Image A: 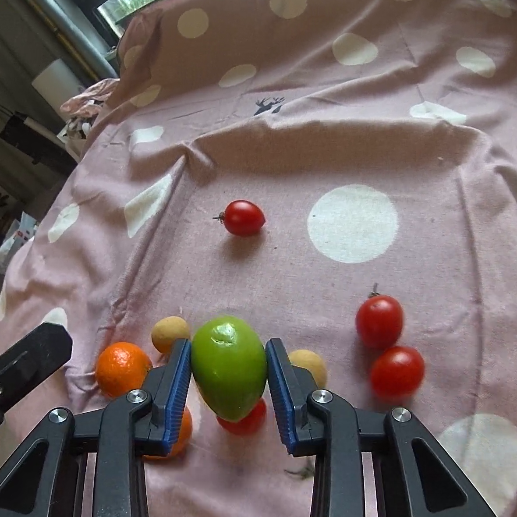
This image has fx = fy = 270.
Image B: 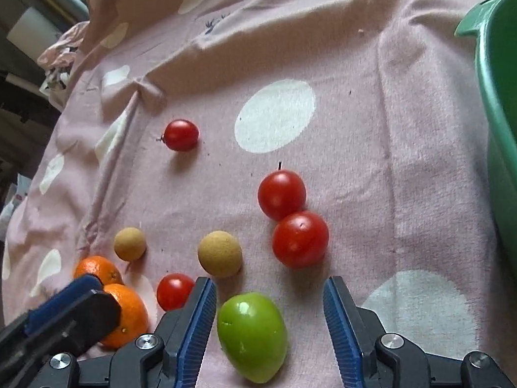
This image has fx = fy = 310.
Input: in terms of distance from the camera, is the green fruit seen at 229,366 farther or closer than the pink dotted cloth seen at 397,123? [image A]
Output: closer
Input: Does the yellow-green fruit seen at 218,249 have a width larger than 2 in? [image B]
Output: no
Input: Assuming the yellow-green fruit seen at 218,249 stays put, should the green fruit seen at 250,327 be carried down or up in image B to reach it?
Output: up
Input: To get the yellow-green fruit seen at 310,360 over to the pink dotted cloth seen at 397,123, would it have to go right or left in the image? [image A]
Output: right
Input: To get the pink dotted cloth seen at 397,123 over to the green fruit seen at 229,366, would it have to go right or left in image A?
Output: left
